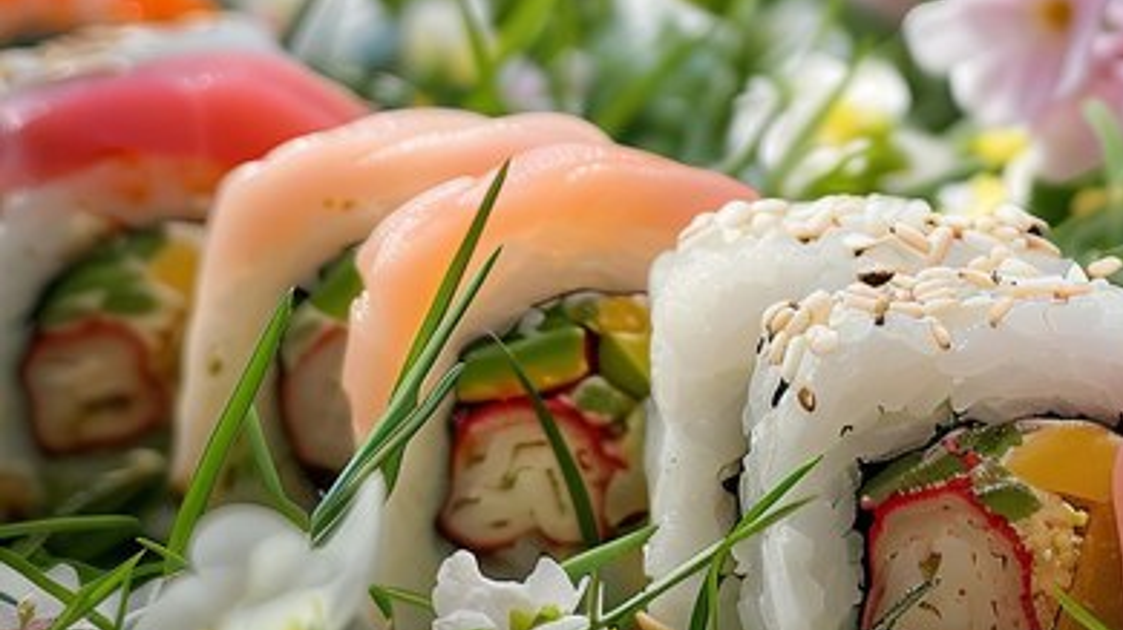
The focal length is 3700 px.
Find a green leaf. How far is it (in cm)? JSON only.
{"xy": [228, 427], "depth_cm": 32.4}
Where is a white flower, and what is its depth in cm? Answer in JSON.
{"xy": [234, 622], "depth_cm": 28.5}
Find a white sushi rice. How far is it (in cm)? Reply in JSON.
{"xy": [885, 412], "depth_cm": 32.9}
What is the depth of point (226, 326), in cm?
37.5
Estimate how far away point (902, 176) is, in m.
0.48
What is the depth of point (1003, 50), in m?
0.47
